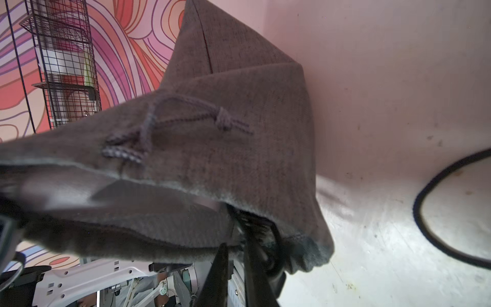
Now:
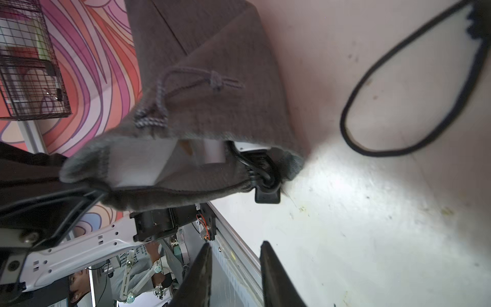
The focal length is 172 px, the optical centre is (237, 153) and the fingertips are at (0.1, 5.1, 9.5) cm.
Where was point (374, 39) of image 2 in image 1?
[468, 127]
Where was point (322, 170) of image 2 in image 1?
[382, 252]
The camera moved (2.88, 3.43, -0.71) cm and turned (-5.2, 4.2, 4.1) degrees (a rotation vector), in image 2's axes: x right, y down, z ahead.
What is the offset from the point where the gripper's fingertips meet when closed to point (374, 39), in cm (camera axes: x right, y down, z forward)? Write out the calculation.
In image 1: (468, 127)
Lens distortion: small
Corrected for the turn = (468, 127) rotated by (5.2, -4.2, -4.1) degrees = (437, 99)
Parallax in x = 437 - 374 = 63 px
Pixels from centre = 437 - 237 = 200 px
Depth = (focal length · move right - pixels from centre · move ahead) / parallax = (172 · 2.88 - 200 · (-0.71)) / 63 = (495.36 - (-142)) / 63 = 637.36 / 63 = 10.1 cm
Right of the camera ≈ 8.1 cm
Down from the camera ≈ -6.2 cm
Offset = (right, down, depth) - fingertips = (8.1, -6.2, 10.1) - (0.1, 5.1, 9.5) = (8.0, -11.3, 0.6) cm
Would the fingertips close on that exact spot? no
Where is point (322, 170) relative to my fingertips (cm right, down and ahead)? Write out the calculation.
In image 1: (382, 252)
Lens distortion: small, but non-square pixels can throw off triangulation
Depth by eye ≈ 14.5 cm
Right of the camera = (x - centre x) · depth / focal length = (322 - 237) · 14.5 / 172 = 7.2 cm
Down from the camera = (y - centre y) · depth / focal length = (170 - 153) · 14.5 / 172 = 1.4 cm
Offset = (right, down, depth) - fingertips = (7.2, 1.4, 14.5) - (0.1, 5.1, 9.5) = (7.1, -3.7, 5.0) cm
Would the fingertips close on that exact spot? no
